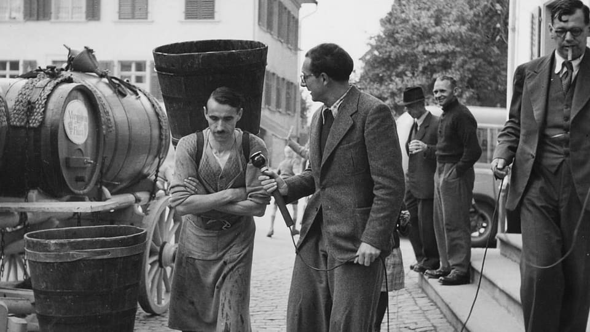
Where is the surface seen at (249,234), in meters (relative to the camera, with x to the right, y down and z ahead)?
(-0.27, 0.40, 4.88)

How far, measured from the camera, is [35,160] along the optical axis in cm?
620

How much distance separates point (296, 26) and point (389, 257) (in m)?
35.8

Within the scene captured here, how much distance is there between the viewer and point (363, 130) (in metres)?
4.14

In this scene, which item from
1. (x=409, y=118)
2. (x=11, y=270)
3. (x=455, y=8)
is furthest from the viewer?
(x=455, y=8)

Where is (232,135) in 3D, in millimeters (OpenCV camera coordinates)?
(-355, -172, 4730)

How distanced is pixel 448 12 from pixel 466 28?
113 centimetres

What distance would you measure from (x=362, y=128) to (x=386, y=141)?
5.4 inches

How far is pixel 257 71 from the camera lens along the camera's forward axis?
4898 mm

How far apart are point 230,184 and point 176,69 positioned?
0.75 m

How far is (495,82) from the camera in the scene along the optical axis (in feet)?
107

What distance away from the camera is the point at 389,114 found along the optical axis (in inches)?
163

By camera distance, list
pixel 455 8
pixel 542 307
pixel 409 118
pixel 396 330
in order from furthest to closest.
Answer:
pixel 455 8 → pixel 409 118 → pixel 396 330 → pixel 542 307

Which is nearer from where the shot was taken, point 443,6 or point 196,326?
point 196,326

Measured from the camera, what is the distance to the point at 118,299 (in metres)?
4.90

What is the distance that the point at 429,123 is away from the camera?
902 centimetres

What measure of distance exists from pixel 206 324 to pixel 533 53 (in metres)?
6.03

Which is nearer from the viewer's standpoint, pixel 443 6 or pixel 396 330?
pixel 396 330

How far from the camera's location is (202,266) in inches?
188

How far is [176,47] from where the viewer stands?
5.20 metres

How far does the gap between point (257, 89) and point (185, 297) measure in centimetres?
128

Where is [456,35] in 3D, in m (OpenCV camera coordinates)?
(6.28, -5.08, 32.62)
